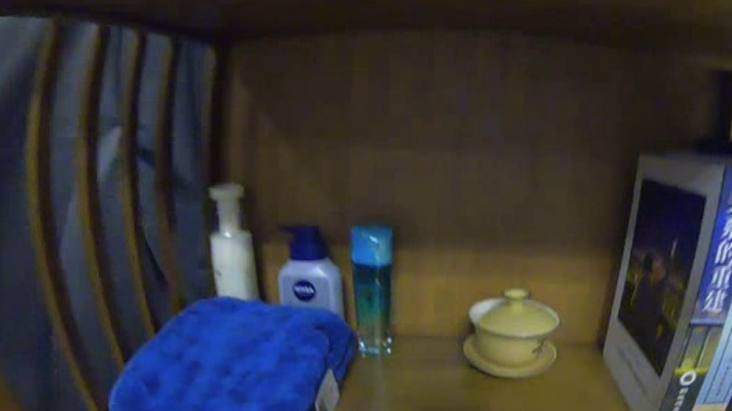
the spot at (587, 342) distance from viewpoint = 426 mm
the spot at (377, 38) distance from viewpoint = 438 mm
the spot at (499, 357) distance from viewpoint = 367 mm
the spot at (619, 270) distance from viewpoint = 407 mm
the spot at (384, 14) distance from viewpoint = 365 mm
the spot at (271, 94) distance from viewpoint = 474 mm
